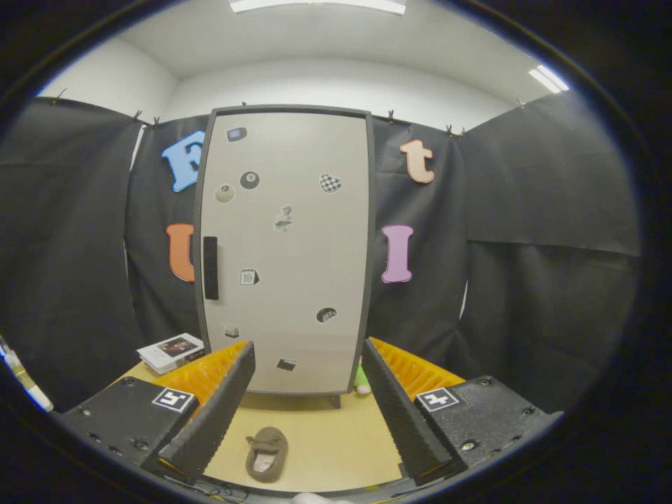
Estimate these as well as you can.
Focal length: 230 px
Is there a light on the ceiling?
Yes, there is.
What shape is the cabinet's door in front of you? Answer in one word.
Rectangular
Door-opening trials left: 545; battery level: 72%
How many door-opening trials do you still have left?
I have 545 door-opening trials left.
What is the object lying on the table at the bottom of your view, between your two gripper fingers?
It is a small brown shoe.
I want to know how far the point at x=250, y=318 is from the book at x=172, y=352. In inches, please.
18.6 in
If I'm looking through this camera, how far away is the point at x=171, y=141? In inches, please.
33.8 in
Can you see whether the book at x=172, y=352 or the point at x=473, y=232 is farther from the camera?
the point at x=473, y=232
